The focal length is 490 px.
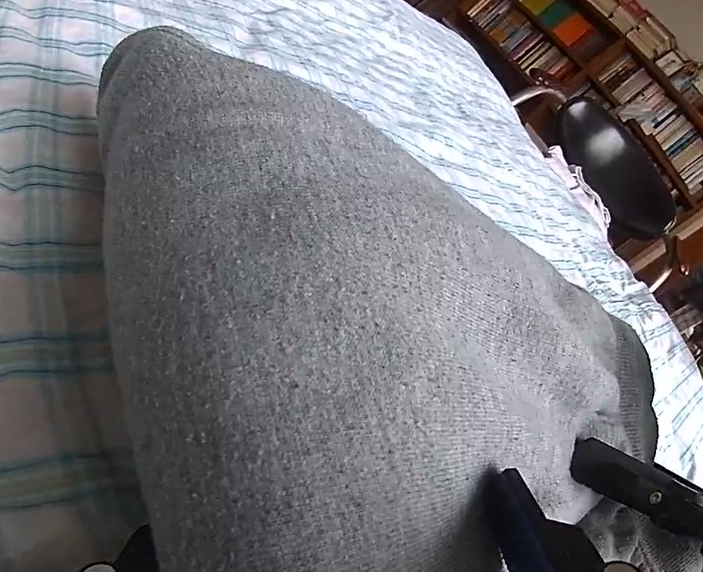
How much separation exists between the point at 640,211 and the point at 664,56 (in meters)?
1.196

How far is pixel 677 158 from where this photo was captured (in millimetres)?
1750

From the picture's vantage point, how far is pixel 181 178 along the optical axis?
10.0 centimetres

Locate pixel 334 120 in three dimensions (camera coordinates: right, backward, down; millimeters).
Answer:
(-5, -130, -46)

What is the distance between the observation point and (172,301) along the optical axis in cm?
8.5

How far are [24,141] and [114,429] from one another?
0.378 ft

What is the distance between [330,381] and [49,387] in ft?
0.248

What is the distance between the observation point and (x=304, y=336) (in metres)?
0.085

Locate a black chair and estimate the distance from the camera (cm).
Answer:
(614, 168), 116.6 cm

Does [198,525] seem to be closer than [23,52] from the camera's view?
Yes

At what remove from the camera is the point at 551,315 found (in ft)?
0.522

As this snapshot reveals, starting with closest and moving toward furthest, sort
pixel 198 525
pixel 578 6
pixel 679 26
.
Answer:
pixel 198 525, pixel 679 26, pixel 578 6

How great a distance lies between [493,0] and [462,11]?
18.7cm

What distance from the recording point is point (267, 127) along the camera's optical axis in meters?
0.113

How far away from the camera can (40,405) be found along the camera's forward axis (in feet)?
0.326

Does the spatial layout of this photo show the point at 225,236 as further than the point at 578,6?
No

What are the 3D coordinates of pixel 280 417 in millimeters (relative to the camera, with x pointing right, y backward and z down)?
(-11, -75, 21)

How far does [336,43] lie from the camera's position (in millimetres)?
455
